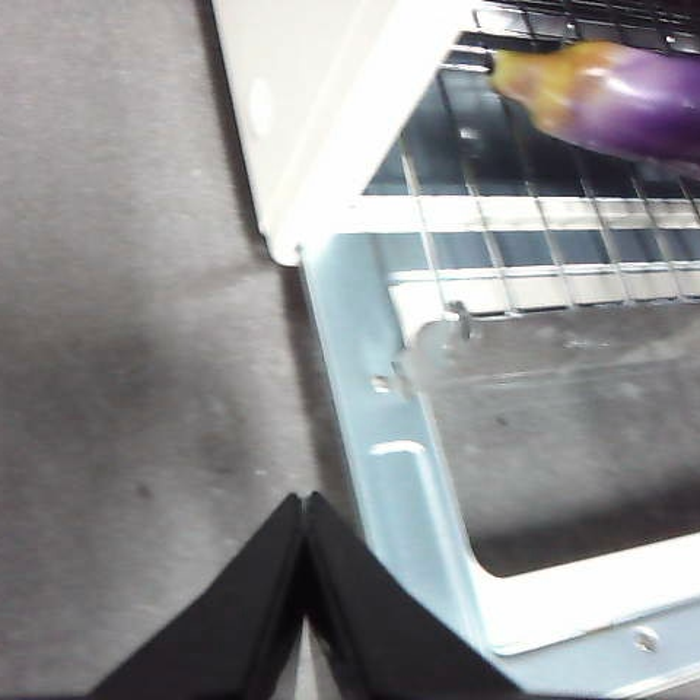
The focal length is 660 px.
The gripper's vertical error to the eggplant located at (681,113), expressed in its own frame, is 6.7 cm up.
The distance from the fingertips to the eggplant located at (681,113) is 21.1 cm.
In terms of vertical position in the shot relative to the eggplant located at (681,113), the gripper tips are further down.
